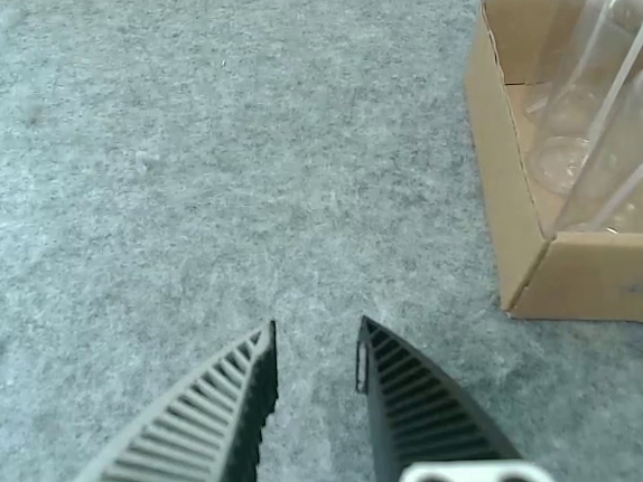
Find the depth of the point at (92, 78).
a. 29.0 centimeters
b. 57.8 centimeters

a

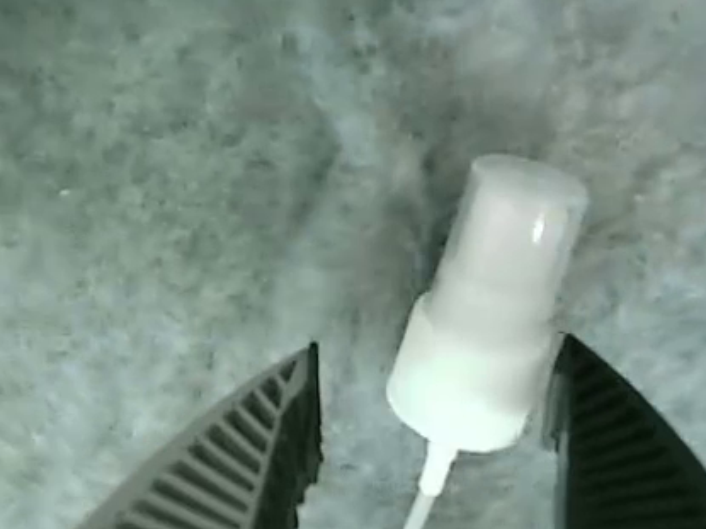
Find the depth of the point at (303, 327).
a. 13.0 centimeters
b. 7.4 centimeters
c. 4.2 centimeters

a

